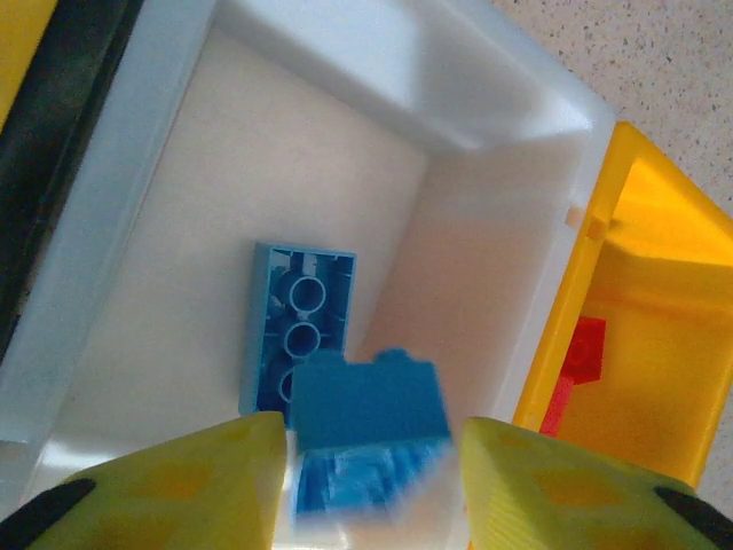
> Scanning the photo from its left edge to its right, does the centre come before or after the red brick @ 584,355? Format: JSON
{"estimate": "before"}
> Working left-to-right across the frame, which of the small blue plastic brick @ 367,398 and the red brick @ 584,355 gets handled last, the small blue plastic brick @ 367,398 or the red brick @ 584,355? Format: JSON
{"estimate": "the red brick"}
